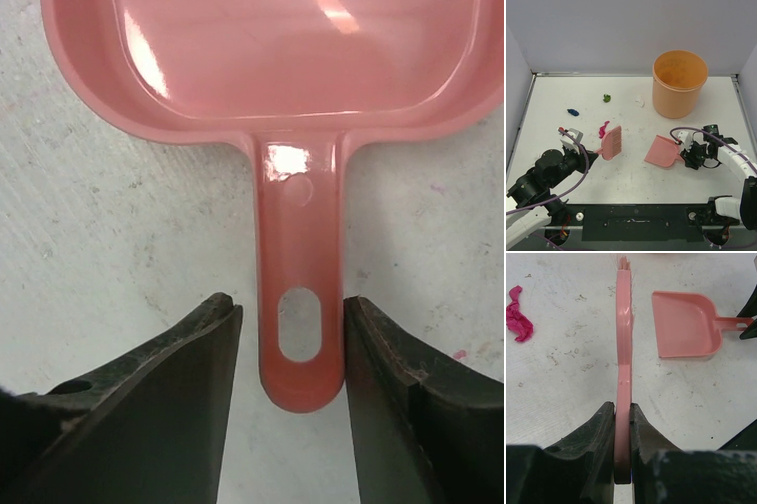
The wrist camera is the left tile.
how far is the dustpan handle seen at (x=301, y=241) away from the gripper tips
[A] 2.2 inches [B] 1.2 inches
B
